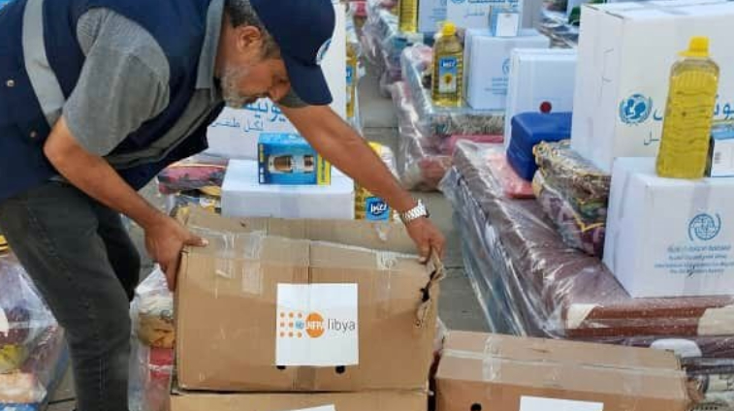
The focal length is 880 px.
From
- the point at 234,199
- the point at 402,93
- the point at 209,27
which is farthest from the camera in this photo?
the point at 402,93

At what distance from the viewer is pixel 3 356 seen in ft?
6.80

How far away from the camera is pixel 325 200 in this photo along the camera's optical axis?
79.2 inches

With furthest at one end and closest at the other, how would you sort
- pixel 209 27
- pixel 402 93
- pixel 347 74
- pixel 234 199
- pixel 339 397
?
pixel 402 93 → pixel 347 74 → pixel 234 199 → pixel 339 397 → pixel 209 27

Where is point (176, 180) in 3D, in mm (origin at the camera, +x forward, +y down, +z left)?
(2447, -69, 529)

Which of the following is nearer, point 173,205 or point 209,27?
point 209,27

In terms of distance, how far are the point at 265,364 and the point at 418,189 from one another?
230 cm

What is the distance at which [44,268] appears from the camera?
1582mm

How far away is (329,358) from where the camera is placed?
5.31 feet

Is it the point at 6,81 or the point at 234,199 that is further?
the point at 234,199

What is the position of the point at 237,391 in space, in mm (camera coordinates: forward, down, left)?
(1666, 353, 247)

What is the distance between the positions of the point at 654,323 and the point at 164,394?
1124 millimetres

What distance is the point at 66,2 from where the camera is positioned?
4.74ft

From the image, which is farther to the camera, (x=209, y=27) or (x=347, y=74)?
(x=347, y=74)

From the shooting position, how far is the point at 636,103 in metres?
2.14

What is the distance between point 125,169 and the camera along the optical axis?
1.65 metres

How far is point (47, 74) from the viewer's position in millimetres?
1442

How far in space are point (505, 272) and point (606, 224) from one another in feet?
1.17

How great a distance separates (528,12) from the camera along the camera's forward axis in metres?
4.54

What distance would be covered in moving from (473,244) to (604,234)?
76 cm

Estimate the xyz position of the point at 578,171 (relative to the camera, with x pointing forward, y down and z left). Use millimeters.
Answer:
(2201, -85, -524)

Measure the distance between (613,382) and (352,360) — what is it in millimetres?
535

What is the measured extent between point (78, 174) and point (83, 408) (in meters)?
0.54
